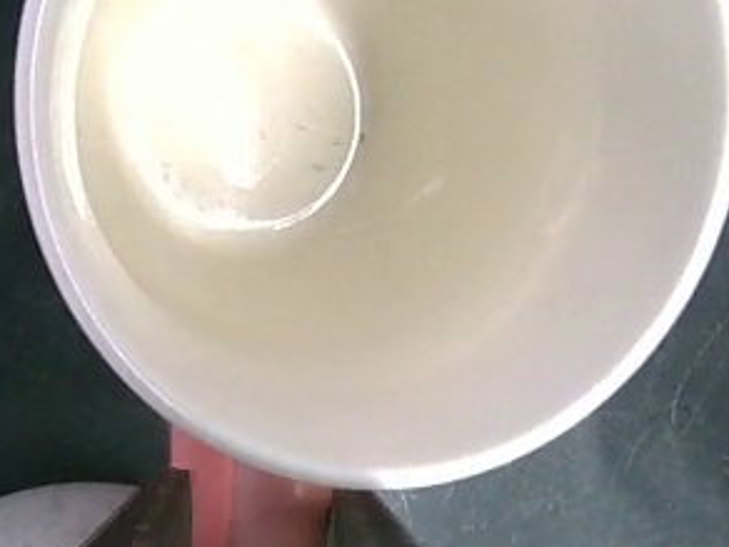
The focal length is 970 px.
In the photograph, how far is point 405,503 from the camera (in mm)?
229

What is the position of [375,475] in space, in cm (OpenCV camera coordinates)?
(0.1, 2.3, 11.0)

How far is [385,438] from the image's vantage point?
115 millimetres

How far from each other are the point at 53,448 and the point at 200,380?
104 mm

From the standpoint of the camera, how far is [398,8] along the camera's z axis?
0.468 feet

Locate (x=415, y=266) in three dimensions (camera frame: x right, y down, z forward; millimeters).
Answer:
(7, -1, 141)

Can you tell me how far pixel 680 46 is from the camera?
0.391ft

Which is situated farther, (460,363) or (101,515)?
(101,515)

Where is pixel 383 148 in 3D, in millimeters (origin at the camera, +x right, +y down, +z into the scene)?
(3, -19, 155)

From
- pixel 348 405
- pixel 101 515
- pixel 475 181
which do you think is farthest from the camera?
pixel 101 515

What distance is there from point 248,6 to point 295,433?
0.069 m

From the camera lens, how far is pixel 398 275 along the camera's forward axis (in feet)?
0.463

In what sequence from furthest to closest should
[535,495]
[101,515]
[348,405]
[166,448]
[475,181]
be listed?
[535,495]
[166,448]
[101,515]
[475,181]
[348,405]

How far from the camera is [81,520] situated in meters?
0.160

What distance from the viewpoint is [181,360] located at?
0.113 m

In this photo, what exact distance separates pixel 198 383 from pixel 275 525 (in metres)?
0.027

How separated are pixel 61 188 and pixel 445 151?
0.064 meters

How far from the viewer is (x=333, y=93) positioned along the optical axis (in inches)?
6.15

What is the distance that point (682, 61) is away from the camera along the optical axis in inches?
4.70

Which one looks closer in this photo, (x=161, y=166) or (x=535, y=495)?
(x=161, y=166)

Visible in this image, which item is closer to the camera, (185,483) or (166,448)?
(185,483)

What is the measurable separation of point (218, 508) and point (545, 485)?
0.129 metres
